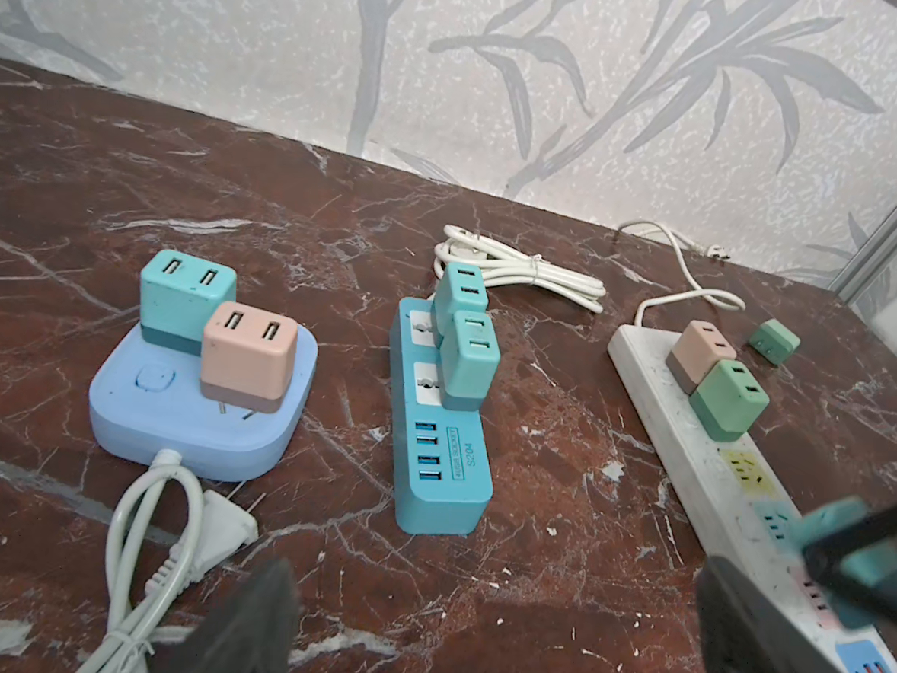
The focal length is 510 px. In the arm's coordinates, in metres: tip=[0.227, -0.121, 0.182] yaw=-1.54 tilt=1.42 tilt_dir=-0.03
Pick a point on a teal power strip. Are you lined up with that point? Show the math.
Teal power strip: at (438, 481)
Where the gripper would land if lowered vertically: below the image
Error right in the image: about 0.027 m
Error up in the image: about 0.129 m
Image right, in the arm's axes = (cos(yaw), sin(yaw)) = (cos(-1.54), sin(-1.54)) = (0.031, -1.000)
Image up, in the arm's axes = (-sin(yaw), cos(yaw)) = (1.000, 0.031)
Move = error right * image right + error up * image up = 0.027 * (0.031, -1.000) + 0.129 * (1.000, 0.031) = (0.130, -0.023) m
Target = tip + move = (0.227, -0.121) + (0.130, -0.023) = (0.357, -0.144) m
Distance to move = sqrt(0.130^2 + (-0.023)^2) = 0.132 m
Lined up (within 0.02 m)? 0.132 >= 0.02, so no
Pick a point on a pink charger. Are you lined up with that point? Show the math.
Pink charger: at (250, 355)
Where the gripper would land if lowered vertically: below the image
Error right in the image: about -0.083 m
Error up in the image: about 0.145 m
Image right, in the arm's axes = (cos(yaw), sin(yaw)) = (cos(-1.54), sin(-1.54)) = (0.031, -1.000)
Image up, in the arm's axes = (-sin(yaw), cos(yaw)) = (1.000, 0.031)
Move = error right * image right + error up * image up = -0.083 * (0.031, -1.000) + 0.145 * (1.000, 0.031) = (0.142, 0.087) m
Target = tip + move = (0.227, -0.121) + (0.142, 0.087) = (0.369, -0.034) m
Distance to move = sqrt(0.142^2 + 0.087^2) = 0.167 m
Lined up (within 0.02 m)? 0.167 >= 0.02, so no
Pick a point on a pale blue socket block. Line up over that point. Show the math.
Pale blue socket block: at (139, 425)
Where the gripper would land if lowered vertically: below the image
Error right in the image: about -0.124 m
Error up in the image: about 0.125 m
Image right, in the arm's axes = (cos(yaw), sin(yaw)) = (cos(-1.54), sin(-1.54)) = (0.031, -1.000)
Image up, in the arm's axes = (-sin(yaw), cos(yaw)) = (1.000, 0.031)
Move = error right * image right + error up * image up = -0.124 * (0.031, -1.000) + 0.125 * (1.000, 0.031) = (0.121, 0.128) m
Target = tip + move = (0.227, -0.121) + (0.121, 0.128) = (0.348, 0.007) m
Distance to move = sqrt(0.121^2 + 0.128^2) = 0.176 m
Lined up to begin with (within 0.02 m)? 0.176 >= 0.02, so no
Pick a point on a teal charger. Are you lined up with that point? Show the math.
Teal charger: at (185, 301)
Where the gripper would land if lowered vertically: below the image
Error right in the image: about -0.125 m
Error up in the image: about 0.171 m
Image right, in the arm's axes = (cos(yaw), sin(yaw)) = (cos(-1.54), sin(-1.54)) = (0.031, -1.000)
Image up, in the arm's axes = (-sin(yaw), cos(yaw)) = (1.000, 0.031)
Move = error right * image right + error up * image up = -0.125 * (0.031, -1.000) + 0.171 * (1.000, 0.031) = (0.167, 0.130) m
Target = tip + move = (0.227, -0.121) + (0.167, 0.130) = (0.394, 0.009) m
Distance to move = sqrt(0.167^2 + 0.130^2) = 0.212 m
Lined up (within 0.02 m)? 0.212 >= 0.02, so no
